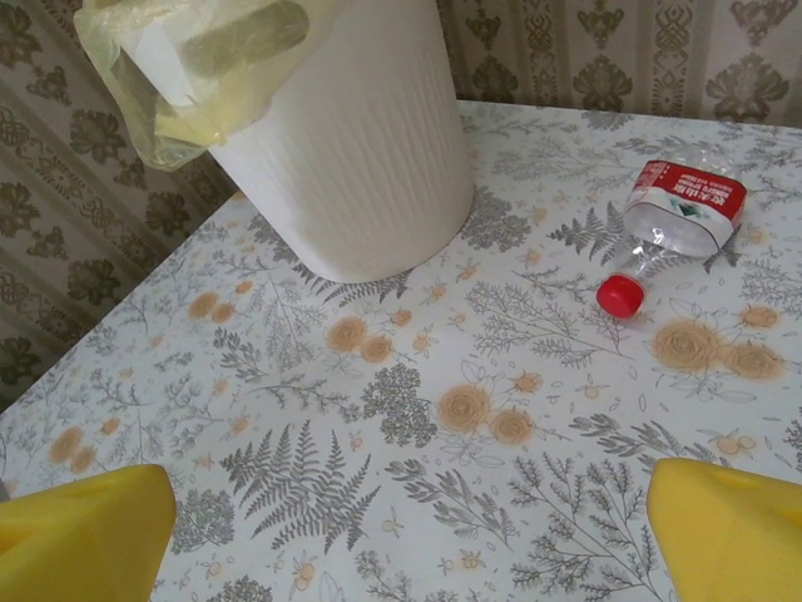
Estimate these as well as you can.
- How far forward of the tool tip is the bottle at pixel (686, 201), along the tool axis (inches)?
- About 12.5 in, forward only.
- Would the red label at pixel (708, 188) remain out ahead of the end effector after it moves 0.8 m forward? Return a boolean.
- False
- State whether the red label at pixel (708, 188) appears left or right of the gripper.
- My answer: right.
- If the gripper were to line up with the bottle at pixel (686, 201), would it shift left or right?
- Confirmed: right.
